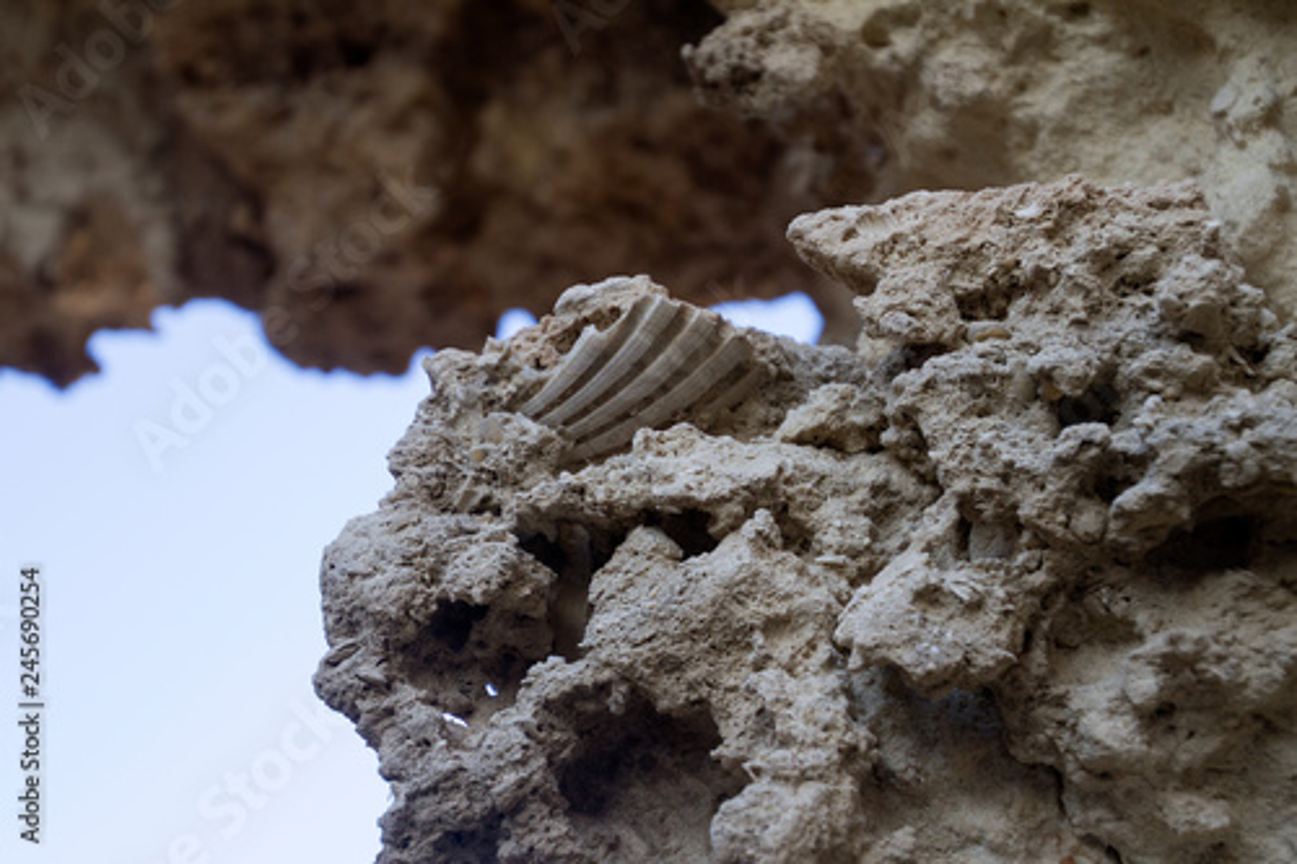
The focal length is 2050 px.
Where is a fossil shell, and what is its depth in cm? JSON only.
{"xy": [642, 374], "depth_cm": 45.0}
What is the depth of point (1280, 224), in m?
0.464
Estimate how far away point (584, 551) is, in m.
0.447
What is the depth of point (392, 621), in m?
0.424
